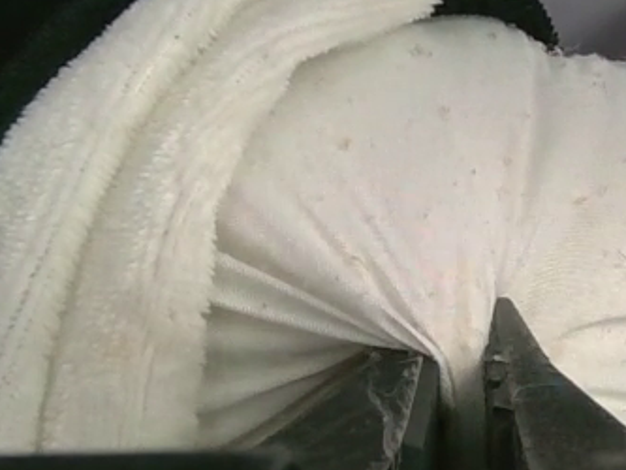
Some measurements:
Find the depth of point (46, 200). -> 116 mm.
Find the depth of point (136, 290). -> 117 mm.
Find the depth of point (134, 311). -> 117 mm.
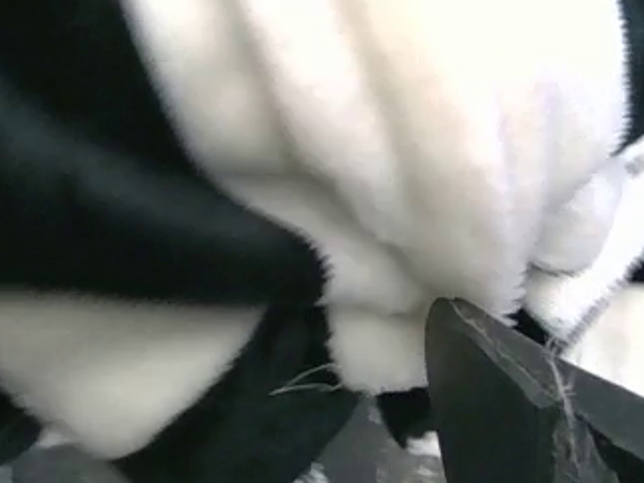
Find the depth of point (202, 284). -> 123 mm.
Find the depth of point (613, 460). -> 83 mm.
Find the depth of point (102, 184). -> 112 mm.
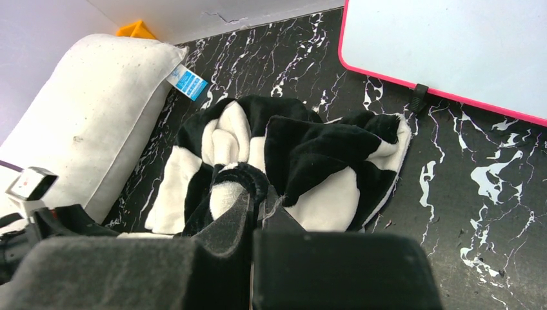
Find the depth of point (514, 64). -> 249 mm.
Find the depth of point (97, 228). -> 417 mm.
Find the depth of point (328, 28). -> 481 mm.
